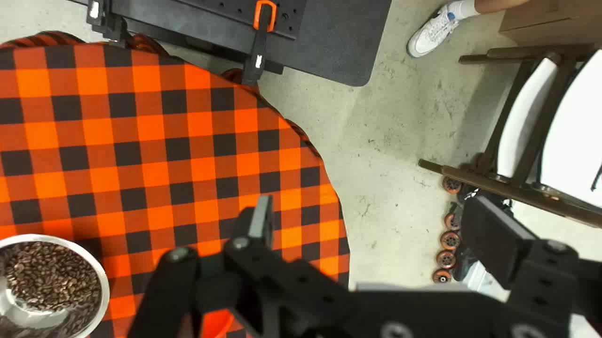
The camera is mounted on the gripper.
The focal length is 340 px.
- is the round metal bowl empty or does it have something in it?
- it has dark brown beans in it.
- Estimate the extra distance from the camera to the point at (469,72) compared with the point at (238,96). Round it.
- 97 centimeters.
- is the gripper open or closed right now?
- it's open
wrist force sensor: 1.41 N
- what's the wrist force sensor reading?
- 1.41 N
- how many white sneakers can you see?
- just one
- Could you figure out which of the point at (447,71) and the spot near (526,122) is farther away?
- The point at (447,71).
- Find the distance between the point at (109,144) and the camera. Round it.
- 57 centimeters.
